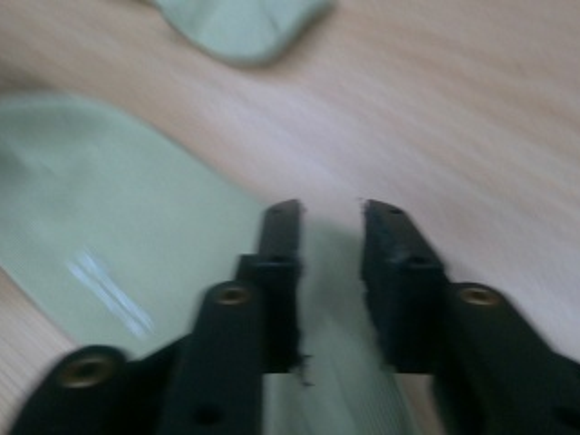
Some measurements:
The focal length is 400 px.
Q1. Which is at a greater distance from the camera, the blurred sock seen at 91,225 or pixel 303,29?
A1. Pixel 303,29 is the more distant one.

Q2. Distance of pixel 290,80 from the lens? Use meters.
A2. It's roughly 0.171 m from the lens.

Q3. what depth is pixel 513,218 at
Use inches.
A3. Approximately 5.4 in.

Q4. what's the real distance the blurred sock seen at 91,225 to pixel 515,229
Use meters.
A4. Around 0.157 m, point to point.

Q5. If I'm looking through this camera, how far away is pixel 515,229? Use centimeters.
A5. Roughly 13.7 cm.

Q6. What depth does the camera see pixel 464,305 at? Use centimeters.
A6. 6.8 cm.

